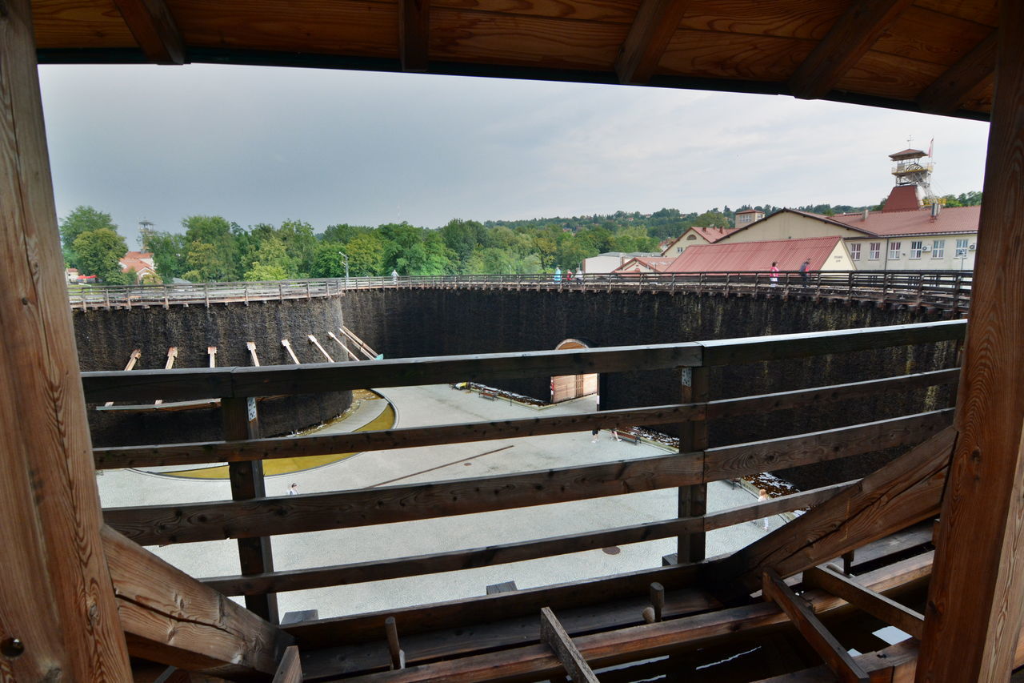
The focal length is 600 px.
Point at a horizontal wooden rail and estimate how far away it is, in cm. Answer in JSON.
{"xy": [500, 363], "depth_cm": 206.2}
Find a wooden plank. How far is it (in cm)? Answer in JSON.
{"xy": [499, 430], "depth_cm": 209.0}
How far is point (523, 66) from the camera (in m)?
2.115
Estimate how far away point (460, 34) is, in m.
2.030
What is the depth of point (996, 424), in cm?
166.5
